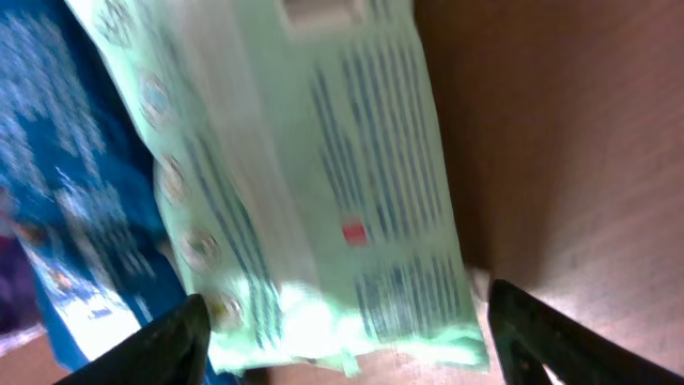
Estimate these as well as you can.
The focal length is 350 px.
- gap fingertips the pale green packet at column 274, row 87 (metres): 0.06
